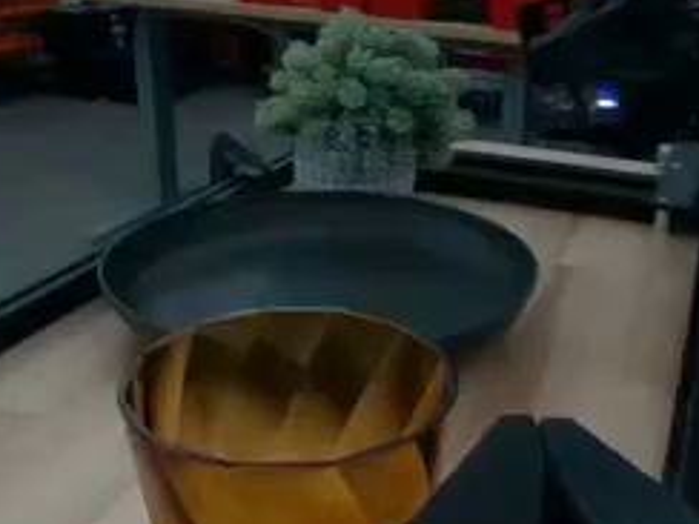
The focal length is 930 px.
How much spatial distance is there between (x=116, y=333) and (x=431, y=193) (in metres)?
0.351

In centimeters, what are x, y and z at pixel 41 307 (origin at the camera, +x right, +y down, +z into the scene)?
(-17.1, 2.7, 54.8)

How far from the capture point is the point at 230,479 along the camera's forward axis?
206 mm

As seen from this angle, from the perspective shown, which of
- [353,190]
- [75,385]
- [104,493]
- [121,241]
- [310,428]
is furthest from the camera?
[353,190]

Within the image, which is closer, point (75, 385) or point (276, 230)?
point (75, 385)

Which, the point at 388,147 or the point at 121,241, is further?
the point at 388,147

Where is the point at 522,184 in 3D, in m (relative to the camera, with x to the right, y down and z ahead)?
(0.150, -0.066, 0.789)

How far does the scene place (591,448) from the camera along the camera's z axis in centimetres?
9.3

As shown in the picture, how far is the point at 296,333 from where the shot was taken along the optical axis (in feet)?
0.864

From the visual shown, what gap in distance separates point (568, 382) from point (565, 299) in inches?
4.63

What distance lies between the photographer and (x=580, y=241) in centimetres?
69.7

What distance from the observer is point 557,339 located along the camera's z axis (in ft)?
1.764

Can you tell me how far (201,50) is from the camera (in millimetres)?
4854

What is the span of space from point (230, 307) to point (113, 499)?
192mm

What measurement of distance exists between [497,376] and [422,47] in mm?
325

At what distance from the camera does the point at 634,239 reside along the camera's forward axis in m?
0.704

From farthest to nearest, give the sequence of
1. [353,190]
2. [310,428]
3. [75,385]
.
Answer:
[353,190] → [75,385] → [310,428]

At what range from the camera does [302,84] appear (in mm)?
713

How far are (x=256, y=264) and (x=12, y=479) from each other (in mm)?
252

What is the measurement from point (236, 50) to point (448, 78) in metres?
4.236

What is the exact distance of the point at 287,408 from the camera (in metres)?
0.265

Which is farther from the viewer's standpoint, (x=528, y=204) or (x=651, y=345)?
(x=528, y=204)

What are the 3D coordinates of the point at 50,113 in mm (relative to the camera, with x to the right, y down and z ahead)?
(-1446, -723, 4808)
